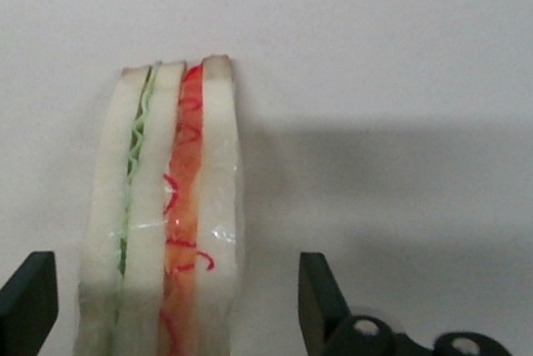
> From fingertips to the sandwich at [170, 228], what's the distance? (in mm) Digits only.
22
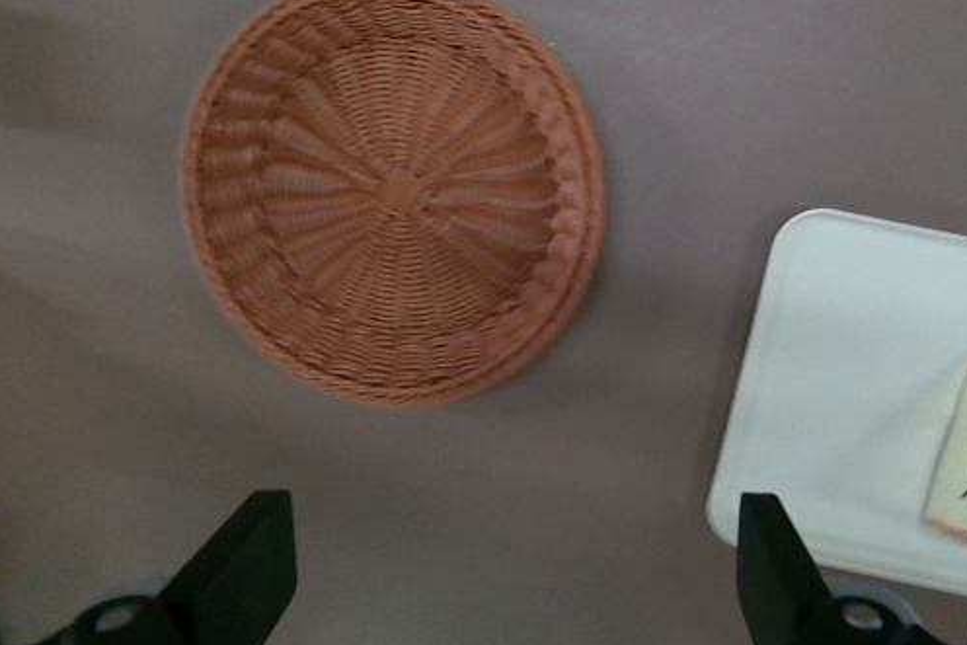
> From fingertips to the basket at [392, 188], what's the distance? (in mm) Digits only.
413
